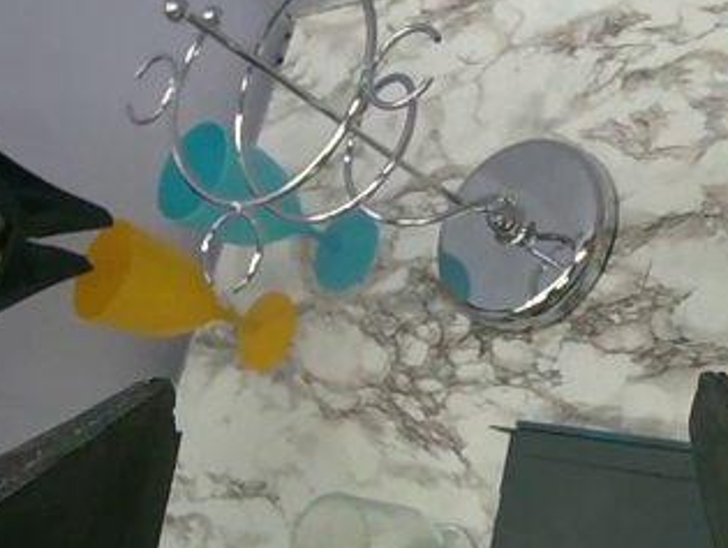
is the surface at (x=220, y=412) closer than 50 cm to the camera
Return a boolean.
false

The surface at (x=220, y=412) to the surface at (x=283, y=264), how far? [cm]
approx 14.6 cm

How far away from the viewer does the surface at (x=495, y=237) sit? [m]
I'd say 0.661 m.

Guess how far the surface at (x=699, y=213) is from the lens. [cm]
It's roughly 57.1 cm from the lens.

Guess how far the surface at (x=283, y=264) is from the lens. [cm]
It's 85.7 cm away.

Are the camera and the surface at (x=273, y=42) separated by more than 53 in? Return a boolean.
false

